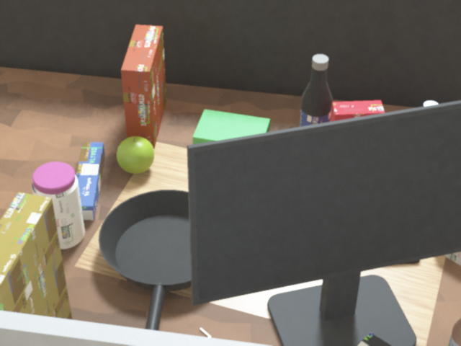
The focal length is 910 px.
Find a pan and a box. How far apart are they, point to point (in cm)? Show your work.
Pan: pixel (150, 244), depth ≈ 166.1 cm
Box: pixel (144, 83), depth ≈ 176.4 cm
Offset across the image ≈ 30.6 cm
Depth offset = 176.4 − 166.1 = 10.3 cm
Total distance = √(offset across the image² + depth offset²) = √(30.6² + 10.3²) = 32.3 cm
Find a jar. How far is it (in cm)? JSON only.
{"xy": [64, 200], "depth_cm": 157.6}
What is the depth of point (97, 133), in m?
1.910
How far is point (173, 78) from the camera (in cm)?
206.9
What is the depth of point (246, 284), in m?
1.393
